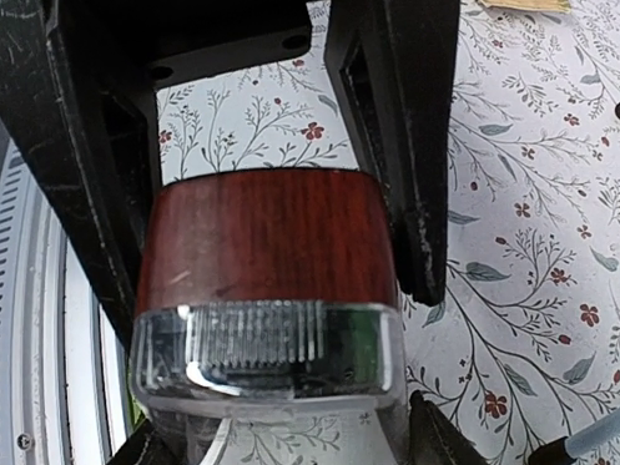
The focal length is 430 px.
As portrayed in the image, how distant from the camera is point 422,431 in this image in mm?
85

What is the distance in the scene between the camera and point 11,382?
23.2 centimetres

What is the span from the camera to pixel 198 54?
0.107m

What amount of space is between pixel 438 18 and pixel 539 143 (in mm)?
320

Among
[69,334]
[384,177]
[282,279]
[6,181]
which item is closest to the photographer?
[282,279]

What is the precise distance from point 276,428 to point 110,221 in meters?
0.047

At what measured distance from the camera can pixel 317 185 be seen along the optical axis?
6.4 centimetres

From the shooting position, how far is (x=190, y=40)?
0.340 feet

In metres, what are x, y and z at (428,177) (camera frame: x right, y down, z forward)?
(0.022, -0.010, 0.075)

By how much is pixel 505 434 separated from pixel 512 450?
0.036ft

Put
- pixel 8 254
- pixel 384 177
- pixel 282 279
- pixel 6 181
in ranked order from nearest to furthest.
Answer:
pixel 282 279
pixel 384 177
pixel 8 254
pixel 6 181

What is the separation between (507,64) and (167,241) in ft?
1.429

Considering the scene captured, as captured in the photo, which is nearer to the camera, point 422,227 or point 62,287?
point 422,227

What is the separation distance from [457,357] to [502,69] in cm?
30.2

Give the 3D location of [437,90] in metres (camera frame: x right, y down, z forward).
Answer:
(0.023, -0.025, 0.070)

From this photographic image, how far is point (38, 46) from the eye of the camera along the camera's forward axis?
2.28 inches

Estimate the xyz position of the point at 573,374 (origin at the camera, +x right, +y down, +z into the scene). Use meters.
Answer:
(0.168, 0.092, 0.227)

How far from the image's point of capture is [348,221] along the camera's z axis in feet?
0.208

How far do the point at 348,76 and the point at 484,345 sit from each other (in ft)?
0.667

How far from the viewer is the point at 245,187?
0.062 m

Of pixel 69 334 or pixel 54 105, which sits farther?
pixel 69 334

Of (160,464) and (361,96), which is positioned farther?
(361,96)

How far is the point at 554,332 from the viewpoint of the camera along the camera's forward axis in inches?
9.58
